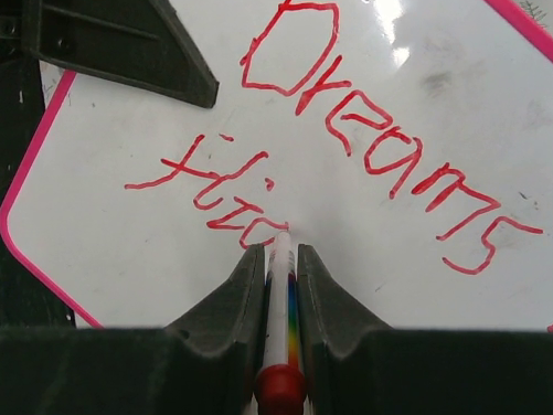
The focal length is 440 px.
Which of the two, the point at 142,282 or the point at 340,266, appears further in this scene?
the point at 142,282

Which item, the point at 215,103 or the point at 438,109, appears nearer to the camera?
the point at 438,109

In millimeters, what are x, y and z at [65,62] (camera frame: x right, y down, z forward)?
(-94, -65, 193)

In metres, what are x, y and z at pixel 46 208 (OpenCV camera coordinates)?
(-0.132, 0.000, 0.251)

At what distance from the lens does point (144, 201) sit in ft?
0.75

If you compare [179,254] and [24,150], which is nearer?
[179,254]

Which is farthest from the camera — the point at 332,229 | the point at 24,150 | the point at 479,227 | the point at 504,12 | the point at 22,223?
the point at 24,150

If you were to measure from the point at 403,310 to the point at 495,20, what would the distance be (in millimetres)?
129

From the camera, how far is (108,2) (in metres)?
0.18

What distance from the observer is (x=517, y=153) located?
16.6 centimetres

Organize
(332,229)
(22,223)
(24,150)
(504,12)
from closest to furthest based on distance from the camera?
1. (504,12)
2. (332,229)
3. (22,223)
4. (24,150)

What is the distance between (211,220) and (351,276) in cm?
7.4

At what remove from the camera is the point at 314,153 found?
19.1 centimetres

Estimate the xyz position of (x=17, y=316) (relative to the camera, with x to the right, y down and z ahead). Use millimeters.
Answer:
(-211, 89, 358)

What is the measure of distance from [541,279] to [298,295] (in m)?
0.12

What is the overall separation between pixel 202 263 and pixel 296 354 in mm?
147

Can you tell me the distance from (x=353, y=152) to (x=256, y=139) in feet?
0.15

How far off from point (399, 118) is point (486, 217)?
0.06 m

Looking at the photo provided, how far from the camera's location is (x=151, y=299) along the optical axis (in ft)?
0.82

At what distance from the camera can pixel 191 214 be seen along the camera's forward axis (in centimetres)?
22.2

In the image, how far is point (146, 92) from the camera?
0.681 ft

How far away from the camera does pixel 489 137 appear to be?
0.17 m

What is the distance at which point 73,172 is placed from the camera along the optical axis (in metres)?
0.24
